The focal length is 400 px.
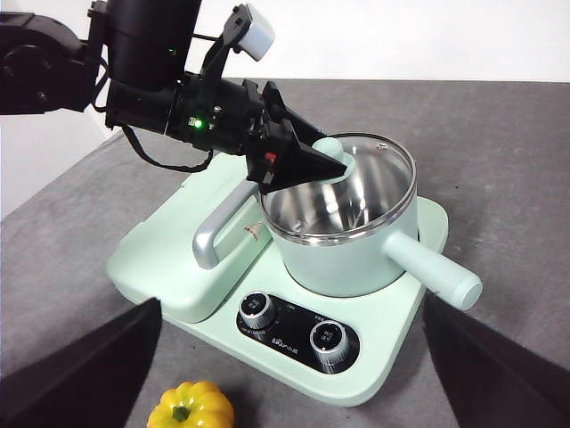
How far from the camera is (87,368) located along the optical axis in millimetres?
85

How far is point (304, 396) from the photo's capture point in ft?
1.30

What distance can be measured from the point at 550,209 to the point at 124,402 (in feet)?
1.68

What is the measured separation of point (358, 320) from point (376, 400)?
0.248 feet

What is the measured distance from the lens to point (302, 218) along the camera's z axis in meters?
0.44

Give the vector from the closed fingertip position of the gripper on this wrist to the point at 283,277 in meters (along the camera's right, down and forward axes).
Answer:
(-0.010, 0.041, 0.316)

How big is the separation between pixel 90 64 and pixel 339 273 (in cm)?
26.3

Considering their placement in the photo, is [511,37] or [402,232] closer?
[402,232]

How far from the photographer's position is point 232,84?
1.080 ft

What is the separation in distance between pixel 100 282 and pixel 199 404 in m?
0.32

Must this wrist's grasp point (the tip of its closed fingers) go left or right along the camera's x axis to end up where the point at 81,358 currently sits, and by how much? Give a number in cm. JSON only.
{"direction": "left", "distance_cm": 4.5}

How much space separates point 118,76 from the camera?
297 millimetres

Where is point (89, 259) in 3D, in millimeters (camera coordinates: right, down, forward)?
(-321, 75, 641)

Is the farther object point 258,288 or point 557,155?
point 557,155

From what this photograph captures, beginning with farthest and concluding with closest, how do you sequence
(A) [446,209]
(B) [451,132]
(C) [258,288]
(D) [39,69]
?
1. (B) [451,132]
2. (A) [446,209]
3. (C) [258,288]
4. (D) [39,69]

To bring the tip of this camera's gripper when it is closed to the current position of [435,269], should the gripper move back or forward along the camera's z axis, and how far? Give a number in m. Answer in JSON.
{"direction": "forward", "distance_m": 0.197}

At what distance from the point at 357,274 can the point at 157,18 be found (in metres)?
0.26

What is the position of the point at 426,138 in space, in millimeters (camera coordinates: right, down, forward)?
(212, -117, 635)

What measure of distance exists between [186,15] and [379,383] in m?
0.33

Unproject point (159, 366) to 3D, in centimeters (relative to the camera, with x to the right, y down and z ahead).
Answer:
(-15.3, 17.8, 46.6)

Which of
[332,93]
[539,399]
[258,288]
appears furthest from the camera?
[332,93]

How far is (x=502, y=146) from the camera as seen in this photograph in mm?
575

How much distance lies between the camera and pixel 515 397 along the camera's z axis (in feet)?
0.26

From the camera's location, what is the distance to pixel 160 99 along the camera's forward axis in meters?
0.31

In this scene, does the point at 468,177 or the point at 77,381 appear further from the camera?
the point at 468,177

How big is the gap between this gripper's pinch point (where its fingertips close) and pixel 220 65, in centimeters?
24.2

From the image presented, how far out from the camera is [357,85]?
82.0 centimetres
